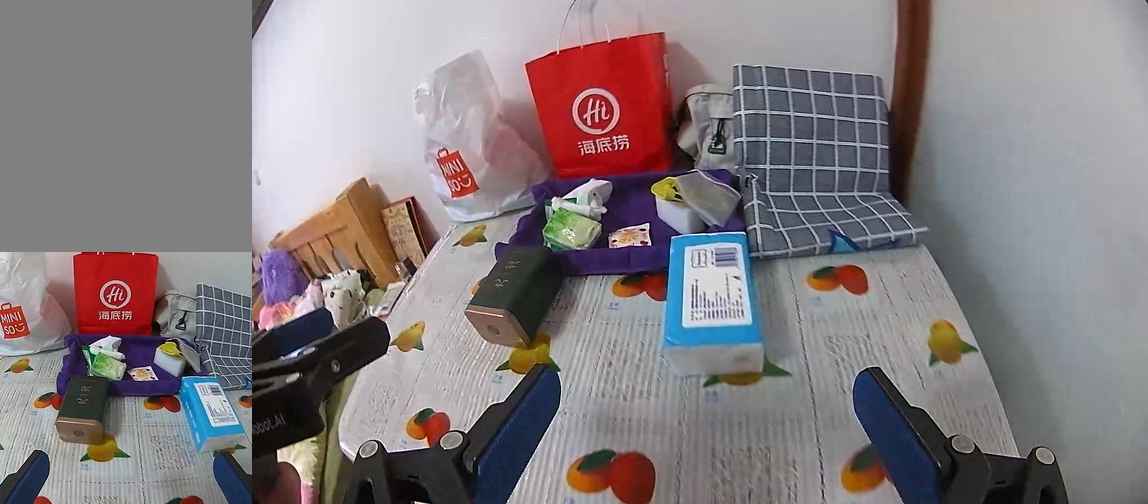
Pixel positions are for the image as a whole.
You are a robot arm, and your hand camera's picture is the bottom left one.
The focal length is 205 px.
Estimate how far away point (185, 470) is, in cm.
33.8
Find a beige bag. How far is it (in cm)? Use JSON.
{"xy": [173, 313], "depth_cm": 59.2}
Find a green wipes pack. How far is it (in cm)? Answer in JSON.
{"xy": [108, 368], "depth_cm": 45.9}
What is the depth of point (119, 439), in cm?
38.1
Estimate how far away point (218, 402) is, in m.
0.386
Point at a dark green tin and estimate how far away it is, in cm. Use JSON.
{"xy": [83, 410], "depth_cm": 34.3}
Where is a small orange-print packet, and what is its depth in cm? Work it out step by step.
Position in the image: (143, 374)
Endpoints: (130, 375), (154, 373)
Apparent size = √((154 - 130)² + (375 - 373)²) = 24 px
Actual size ≈ 6.3 cm
Distance from the camera = focal length × actual size / apparent size = 205 × 6.3 / 24 = 53.8 cm
